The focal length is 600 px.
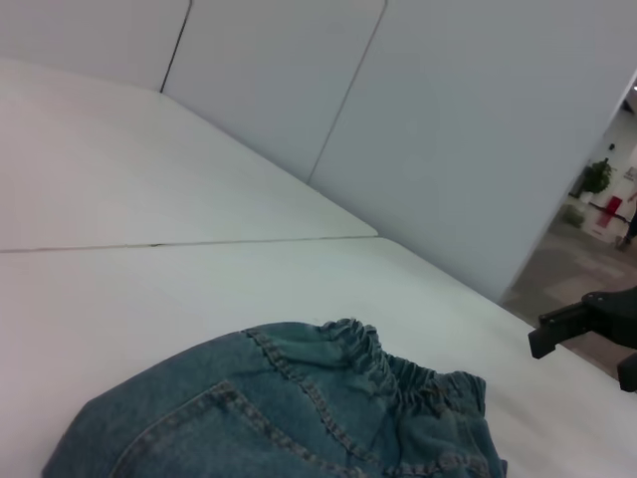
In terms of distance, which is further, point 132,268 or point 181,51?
point 181,51

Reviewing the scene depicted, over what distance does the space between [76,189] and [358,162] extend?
1.672 ft

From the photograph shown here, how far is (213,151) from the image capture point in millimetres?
962

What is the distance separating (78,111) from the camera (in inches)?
33.48

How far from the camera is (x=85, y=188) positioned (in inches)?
23.86

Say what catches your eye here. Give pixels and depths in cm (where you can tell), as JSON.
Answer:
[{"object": "shorts", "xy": [280, 419]}, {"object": "grey wall", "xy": [448, 130], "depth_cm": 91.1}]

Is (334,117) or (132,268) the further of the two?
(334,117)

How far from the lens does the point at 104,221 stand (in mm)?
552

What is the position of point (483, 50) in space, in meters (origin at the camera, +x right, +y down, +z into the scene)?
(0.245, -0.275, 0.874)

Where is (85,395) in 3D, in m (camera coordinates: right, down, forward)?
(-0.125, 0.085, 0.338)

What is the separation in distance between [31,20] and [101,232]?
1.916 feet

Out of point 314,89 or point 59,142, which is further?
point 314,89

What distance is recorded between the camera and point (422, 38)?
920mm

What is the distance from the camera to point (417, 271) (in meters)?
0.836

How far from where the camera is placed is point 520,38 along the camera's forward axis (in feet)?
2.781

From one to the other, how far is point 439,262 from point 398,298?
25.4cm

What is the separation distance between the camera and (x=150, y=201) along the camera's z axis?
2.132 feet

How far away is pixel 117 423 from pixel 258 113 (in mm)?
854
